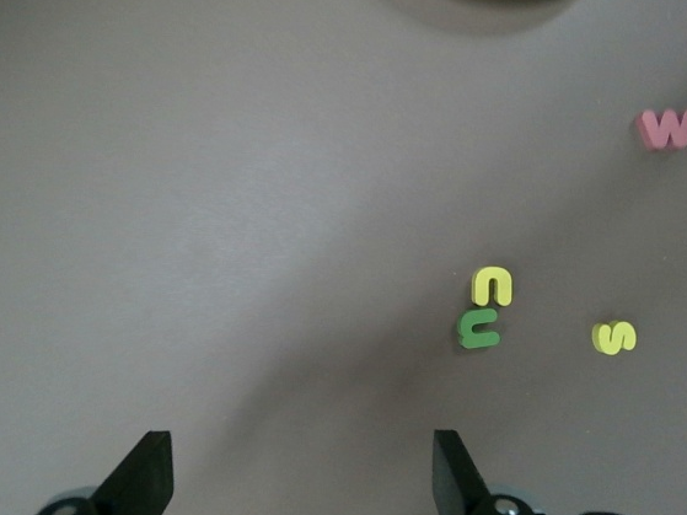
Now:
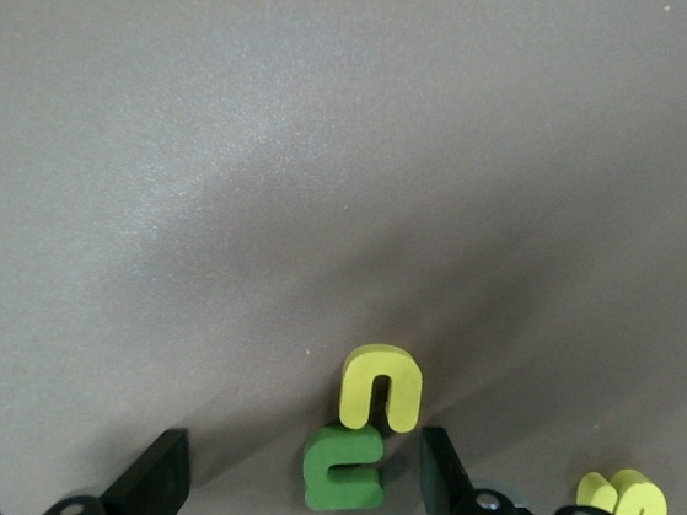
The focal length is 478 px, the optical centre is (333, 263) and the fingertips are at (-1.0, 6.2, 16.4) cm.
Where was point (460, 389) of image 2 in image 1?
[529, 285]
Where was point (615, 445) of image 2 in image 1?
[606, 308]
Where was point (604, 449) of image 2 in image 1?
[601, 310]
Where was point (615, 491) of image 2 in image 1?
[609, 327]
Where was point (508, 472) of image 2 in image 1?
[556, 326]
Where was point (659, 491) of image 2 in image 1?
[631, 325]
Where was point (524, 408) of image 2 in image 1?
[560, 293]
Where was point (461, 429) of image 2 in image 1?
[531, 306]
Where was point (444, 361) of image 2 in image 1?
[520, 271]
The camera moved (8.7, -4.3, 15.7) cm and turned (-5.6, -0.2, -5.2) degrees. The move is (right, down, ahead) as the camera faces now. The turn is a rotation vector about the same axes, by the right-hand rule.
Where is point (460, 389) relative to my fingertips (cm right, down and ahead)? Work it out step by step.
Match in image 1: (529, 285)
Lens distortion: small
With the camera's turn undone = (529, 285) rotated by (5.6, 0.2, 5.2) degrees = (530, 256)
Disparity in y = 256 - 389 = -133 px
Pixels from centre = 256 - 263 = -7 px
Depth = (focal length * move down - pixels from centre * move ahead) / disparity = (478 * (-4.3) - (-7) * 15.7) / (-133) = (-2055.4 - (-109.9)) / (-133) = -1945.5 / (-133) = 14.6 cm
Right of the camera = (x - centre x) * depth / focal length = (460 - 333) * 14.6 / 478 = 3.9 cm
Down from the camera = (y - centre y) * depth / focal length = (389 - 263) * 14.6 / 478 = 3.8 cm
From the fingertips = (right, down, depth) - fingertips = (3.9, 3.8, 14.6) - (-1.0, 6.2, 16.4) = (4.9, -2.4, -1.8) cm
Between the fingers? no
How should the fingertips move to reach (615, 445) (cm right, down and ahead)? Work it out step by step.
Match in image 1: (606, 308)
Lens distortion: small
With the camera's turn undone = (606, 308) rotated by (5.6, 0.2, 5.2) degrees = (603, 286)
Disparity in y = 286 - 445 = -159 px
Pixels from centre = 286 - 263 = 23 px
Depth = (focal length * move down - pixels from centre * move ahead) / disparity = (478 * (-4.3) - 23 * 15.7) / (-159) = (-2055.4 - 361.1) / (-159) = -2416.5 / (-159) = 15.2 cm
Right of the camera: about 9.1 cm
Down from the camera: about 5.9 cm
From the fingertips = (right, down, depth) - fingertips = (9.1, 5.9, 15.2) - (-1.0, 6.2, 16.4) = (10.1, -0.3, -1.2) cm
Between the fingers? no
